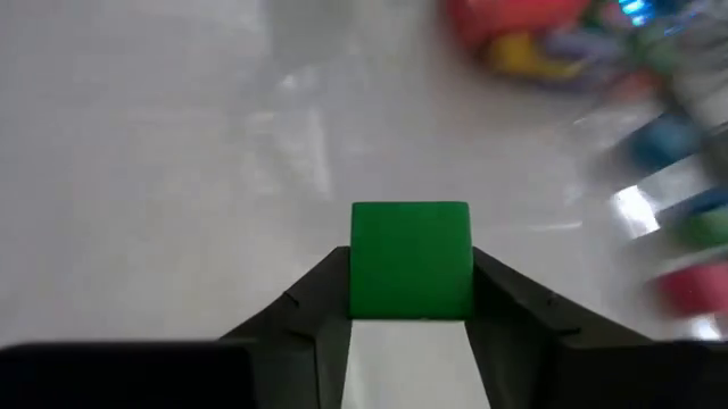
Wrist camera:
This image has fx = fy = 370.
Question: Does the small square green plastic brick @ (411,272) measure less than 0.05 meters from side to side?
Answer: yes

Question: Which would the camera see as farther away: the red block @ (694,288) or the small square green plastic brick @ (411,272)?
Answer: the red block

